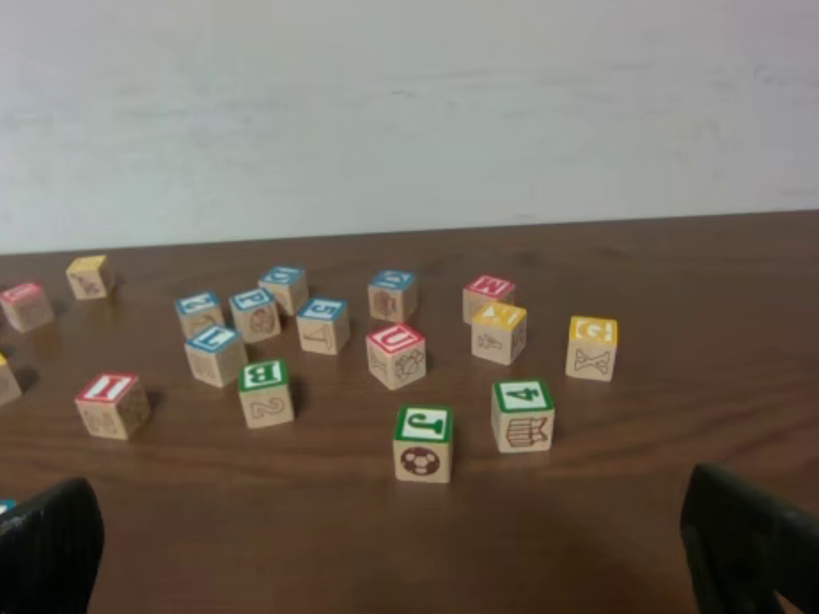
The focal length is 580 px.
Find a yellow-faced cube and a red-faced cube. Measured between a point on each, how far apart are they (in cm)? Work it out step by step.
Yellow-faced cube: pixel (591, 355), depth ≈ 37.8 cm
Red-faced cube: pixel (114, 409), depth ≈ 35.6 cm
Offset in the image plane ≈ 30.6 cm
Depth offset = 37.8 - 35.6 = 2.2 cm
Distance = √(offset in the image plane² + depth offset²) = √(30.6² + 2.2²) = 30.7 cm
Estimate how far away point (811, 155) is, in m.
0.573
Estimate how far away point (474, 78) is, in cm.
54.9
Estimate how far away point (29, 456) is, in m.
0.365
